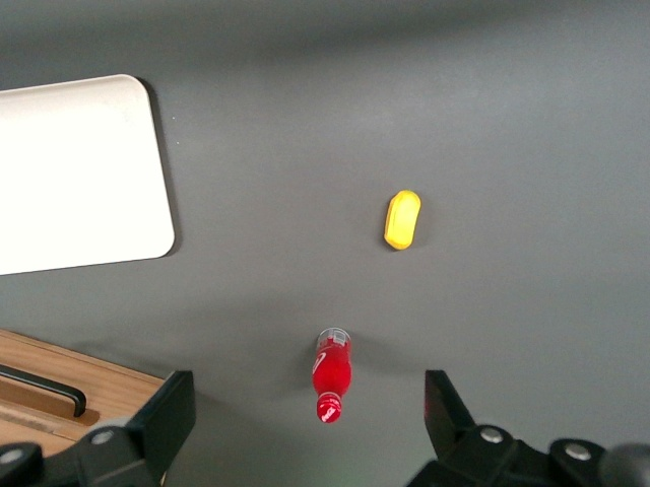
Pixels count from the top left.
[request] How far is it from point column 259, row 329 over to the cabinet near column 61, row 391?
[reply] ~26.9 cm
[request] What distance is the cabinet near column 61, row 391 from the camera at?
[reply] ~50.3 cm
[request] Distance of the coke bottle near column 332, row 373 from the lens?
[reply] ~50.3 cm
[request] How far does the camera sit from the tray near column 81, row 171?
[reply] ~57.5 cm
[request] Estimate the camera's range to point column 188, row 164.
[reply] ~57.1 cm
[request] Tell me how far into the scene point column 70, row 259 sits, measured from the camera.
[reply] ~59.6 cm
